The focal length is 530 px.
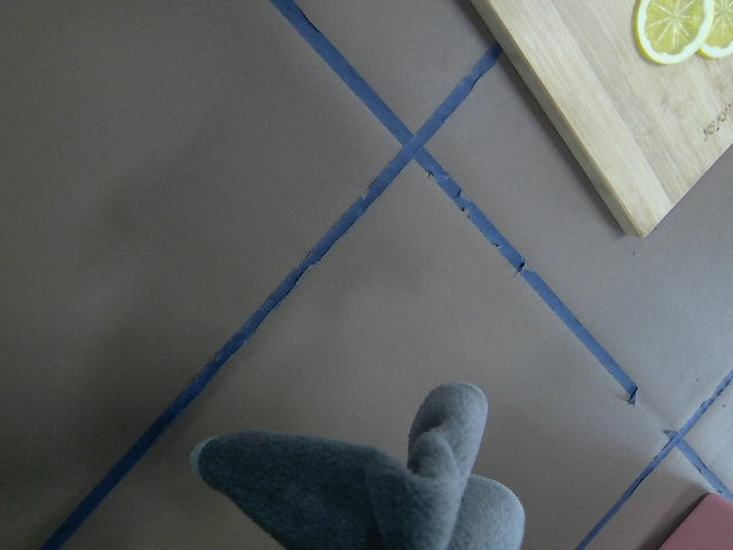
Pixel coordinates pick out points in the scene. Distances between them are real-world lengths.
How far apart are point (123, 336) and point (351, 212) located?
6.19 inches

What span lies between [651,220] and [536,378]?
0.15 metres

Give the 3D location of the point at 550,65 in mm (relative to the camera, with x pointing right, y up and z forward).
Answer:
(118, 137, 343)

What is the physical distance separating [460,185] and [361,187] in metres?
0.07

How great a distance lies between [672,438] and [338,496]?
45.1cm

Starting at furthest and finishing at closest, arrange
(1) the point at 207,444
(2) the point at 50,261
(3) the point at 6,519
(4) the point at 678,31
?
(4) the point at 678,31 → (3) the point at 6,519 → (2) the point at 50,261 → (1) the point at 207,444

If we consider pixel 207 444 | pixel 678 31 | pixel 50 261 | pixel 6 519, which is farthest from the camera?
pixel 678 31

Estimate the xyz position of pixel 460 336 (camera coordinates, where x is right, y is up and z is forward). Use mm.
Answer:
(70, -43, 394)

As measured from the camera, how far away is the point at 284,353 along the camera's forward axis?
35.4 centimetres

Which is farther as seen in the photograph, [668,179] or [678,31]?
[668,179]

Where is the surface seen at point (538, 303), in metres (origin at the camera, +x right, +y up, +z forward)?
(0.132, -0.019, 0.408)

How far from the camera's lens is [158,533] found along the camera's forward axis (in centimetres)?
35.9

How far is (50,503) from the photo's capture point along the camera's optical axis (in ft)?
1.08

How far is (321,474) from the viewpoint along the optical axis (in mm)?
178

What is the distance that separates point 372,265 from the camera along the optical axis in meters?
0.36

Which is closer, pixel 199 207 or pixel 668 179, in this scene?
pixel 199 207

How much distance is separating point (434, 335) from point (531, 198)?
0.12 meters

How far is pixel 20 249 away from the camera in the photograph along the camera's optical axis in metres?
0.29

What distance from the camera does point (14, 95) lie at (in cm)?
26.9

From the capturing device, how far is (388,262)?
14.16 inches

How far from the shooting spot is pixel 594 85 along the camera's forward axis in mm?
357

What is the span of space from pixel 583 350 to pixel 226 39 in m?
0.35

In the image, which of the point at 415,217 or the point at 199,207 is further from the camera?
the point at 415,217
